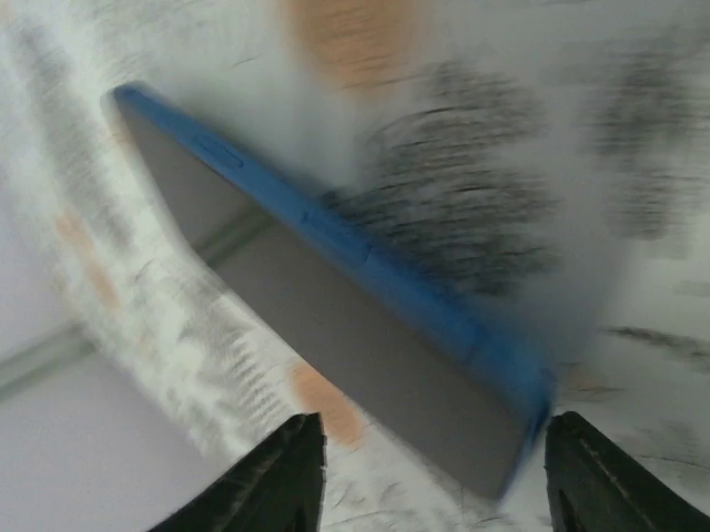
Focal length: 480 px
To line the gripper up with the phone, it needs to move 0.3 cm right.
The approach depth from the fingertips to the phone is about 0.9 cm.
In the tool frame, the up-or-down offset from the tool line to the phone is 0.8 cm up.
